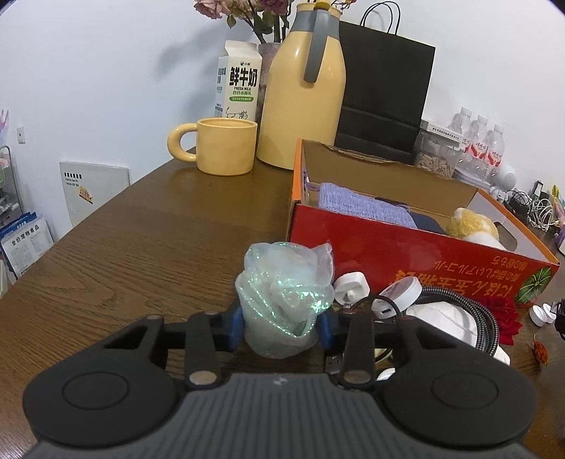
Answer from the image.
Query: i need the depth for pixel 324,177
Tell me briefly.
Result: Roughly 0.387 m from the viewpoint.
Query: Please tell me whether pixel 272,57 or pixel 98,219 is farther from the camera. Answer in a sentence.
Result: Pixel 272,57, it's more distant.
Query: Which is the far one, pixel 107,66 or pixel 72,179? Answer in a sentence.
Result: Pixel 72,179 is more distant.
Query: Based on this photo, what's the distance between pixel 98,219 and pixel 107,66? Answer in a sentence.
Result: The distance is about 0.740 m.
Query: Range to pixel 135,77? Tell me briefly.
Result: 0.615 m from the camera.
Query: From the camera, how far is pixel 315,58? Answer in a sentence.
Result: The camera is 0.320 m from pixel 315,58.
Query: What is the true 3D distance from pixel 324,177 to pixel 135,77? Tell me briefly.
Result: Looks like 0.691 m.
